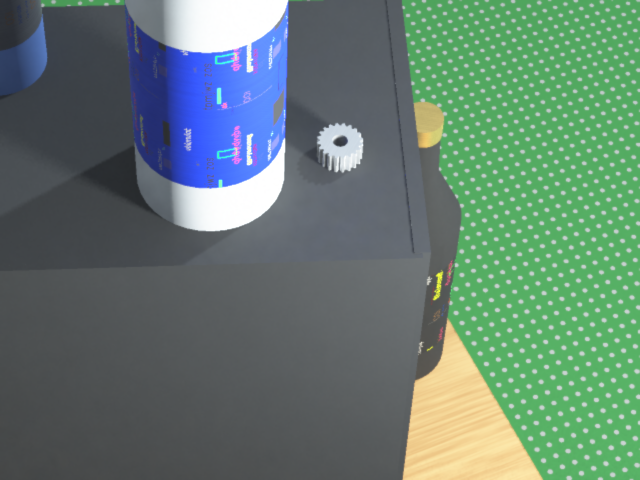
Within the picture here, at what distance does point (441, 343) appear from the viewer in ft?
5.516

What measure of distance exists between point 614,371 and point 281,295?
1692 millimetres

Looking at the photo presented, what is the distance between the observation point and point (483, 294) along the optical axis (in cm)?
288.8

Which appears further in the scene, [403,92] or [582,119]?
[582,119]

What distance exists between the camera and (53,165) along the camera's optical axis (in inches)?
47.19

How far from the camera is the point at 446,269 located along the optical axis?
62.29 inches

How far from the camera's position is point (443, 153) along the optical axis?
119.81 inches

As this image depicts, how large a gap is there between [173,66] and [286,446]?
354mm

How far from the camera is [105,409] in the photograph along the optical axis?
1.276m

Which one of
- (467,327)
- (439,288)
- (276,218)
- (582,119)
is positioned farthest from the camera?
(582,119)

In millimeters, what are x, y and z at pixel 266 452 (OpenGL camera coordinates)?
(-36, -141, -1331)

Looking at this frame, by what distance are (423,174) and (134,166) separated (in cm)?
35.7

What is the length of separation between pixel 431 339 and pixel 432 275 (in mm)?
96

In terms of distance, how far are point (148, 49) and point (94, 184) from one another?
15.0 centimetres

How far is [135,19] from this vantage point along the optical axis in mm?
1057

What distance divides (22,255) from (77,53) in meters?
0.159

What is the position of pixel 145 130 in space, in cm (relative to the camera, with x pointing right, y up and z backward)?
(-9.8, 6.2, -112.6)

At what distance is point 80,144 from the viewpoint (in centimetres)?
120.9

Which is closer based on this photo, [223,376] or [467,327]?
[223,376]

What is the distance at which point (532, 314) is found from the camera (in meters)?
2.869

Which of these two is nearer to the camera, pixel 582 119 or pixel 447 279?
pixel 447 279

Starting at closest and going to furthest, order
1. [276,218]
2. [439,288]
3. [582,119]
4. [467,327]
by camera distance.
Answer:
1. [276,218]
2. [439,288]
3. [467,327]
4. [582,119]

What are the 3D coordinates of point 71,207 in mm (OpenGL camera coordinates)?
(-146, 19, -1180)
